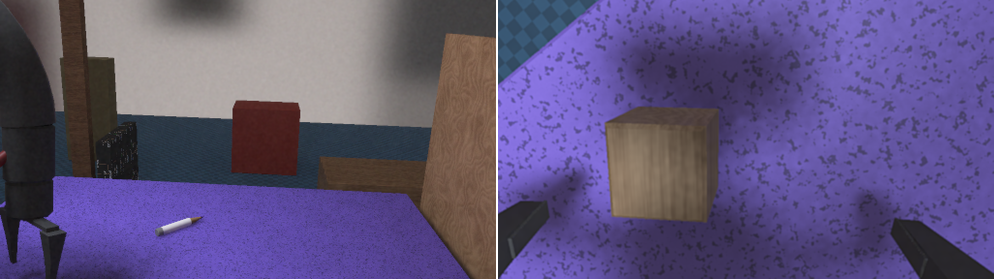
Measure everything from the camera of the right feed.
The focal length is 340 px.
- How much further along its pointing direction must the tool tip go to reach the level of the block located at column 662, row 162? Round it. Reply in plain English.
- Projected onto the approach axis, the distance from the fingertips to the block located at column 662, row 162 comes to 1 centimeter.
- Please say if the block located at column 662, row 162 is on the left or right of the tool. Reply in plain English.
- Measured against the claw, the block located at column 662, row 162 lies left.
